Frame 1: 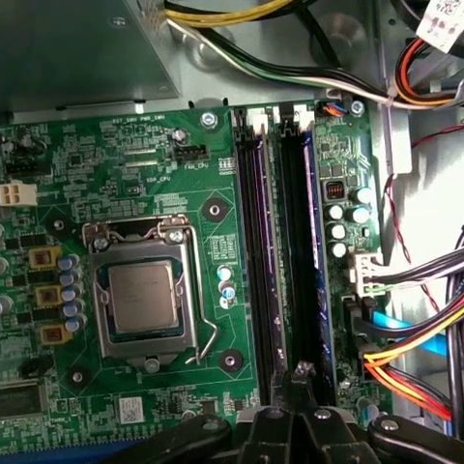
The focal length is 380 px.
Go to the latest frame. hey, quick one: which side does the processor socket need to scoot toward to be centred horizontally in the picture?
Right
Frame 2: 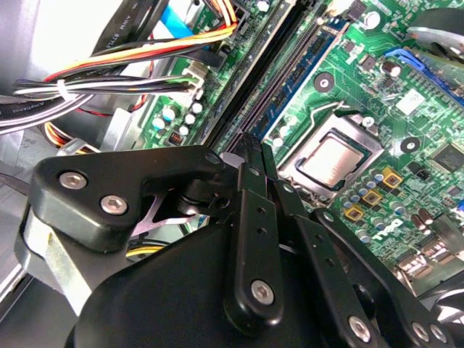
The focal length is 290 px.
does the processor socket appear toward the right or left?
Right
